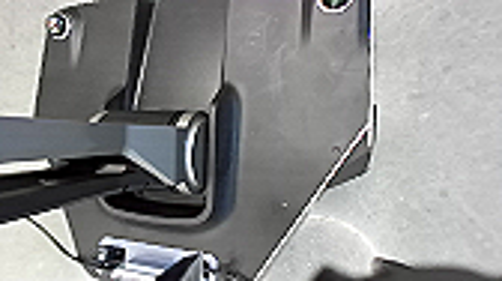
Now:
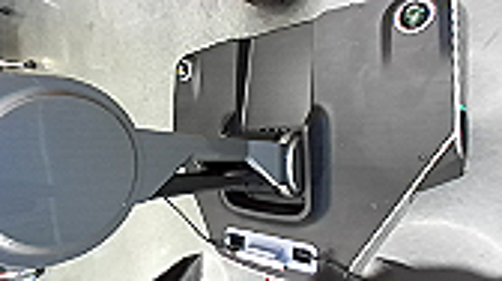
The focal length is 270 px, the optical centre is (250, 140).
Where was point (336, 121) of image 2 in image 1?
[248, 104]
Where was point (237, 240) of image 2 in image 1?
[116, 254]
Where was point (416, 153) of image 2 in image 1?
[330, 145]
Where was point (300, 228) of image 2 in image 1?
[197, 234]
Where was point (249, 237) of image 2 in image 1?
[131, 249]
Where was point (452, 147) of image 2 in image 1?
[365, 139]
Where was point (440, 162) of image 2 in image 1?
[353, 155]
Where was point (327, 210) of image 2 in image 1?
[231, 211]
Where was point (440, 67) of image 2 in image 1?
[357, 52]
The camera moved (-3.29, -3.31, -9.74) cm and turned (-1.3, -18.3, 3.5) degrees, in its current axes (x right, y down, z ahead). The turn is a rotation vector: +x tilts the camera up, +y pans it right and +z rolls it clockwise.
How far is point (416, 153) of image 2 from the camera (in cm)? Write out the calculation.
Same point in image 1: (330, 145)
Lens distortion: small
Corrected for the turn = (330, 145) rotated by (1.3, 18.3, -3.5) degrees = (438, 130)
Disparity in y = 130 − 153 = -23 px
Pixels from centre = 130 − 140 = -10 px
Depth = (focal length × move down − pixels from centre × move ahead) / disparity = (270 × (-3.31) − (-10) × (-9.74)) / (-23) = (-893.7 − 97.4) / (-23) = -991.1 / (-23) = 43.1 cm
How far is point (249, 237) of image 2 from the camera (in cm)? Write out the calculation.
Same point in image 1: (131, 249)
Lens distortion: small
Corrected for the turn = (131, 249) rotated by (1.3, 18.3, -3.5) degrees = (231, 238)
Disparity in x = 231 − 249 = -18 px
Pixels from centre = 231 − 250 = -19 px
Depth = (focal length × move right − pixels from centre × move ahead) / disparity = (270 × (-3.29) − (-19) × (-9.74)) / (-18) = (-888.3 − 185.06) / (-18) = -1073.36 / (-18) = 59.6 cm
